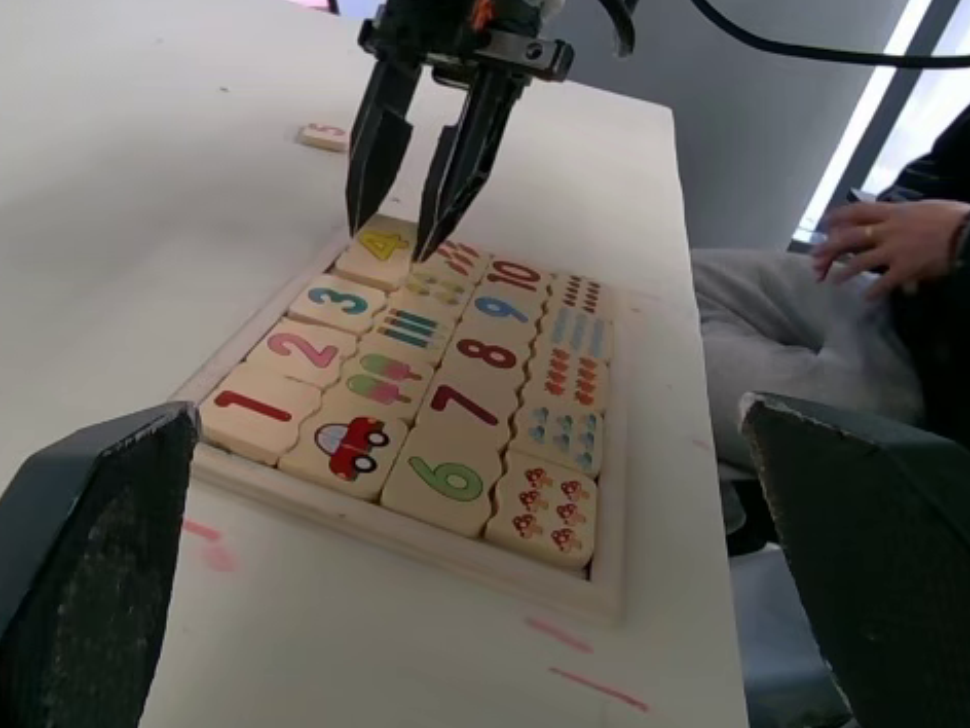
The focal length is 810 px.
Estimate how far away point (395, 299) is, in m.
0.303
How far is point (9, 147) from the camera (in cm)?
34.7
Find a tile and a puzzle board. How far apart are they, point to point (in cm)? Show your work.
Tile: pixel (257, 408), depth ≈ 22.7 cm
Puzzle board: pixel (430, 408), depth ≈ 24.5 cm
Difference across the image ≈ 4.9 cm
Depth difference = 24.5 − 22.7 = 1.8 cm
Straight-line distance = √(difference across the image² + depth difference²) = √(4.9² + 1.8²) = 5.2 cm
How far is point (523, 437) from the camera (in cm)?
24.4
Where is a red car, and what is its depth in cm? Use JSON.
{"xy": [348, 443], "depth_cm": 22.3}
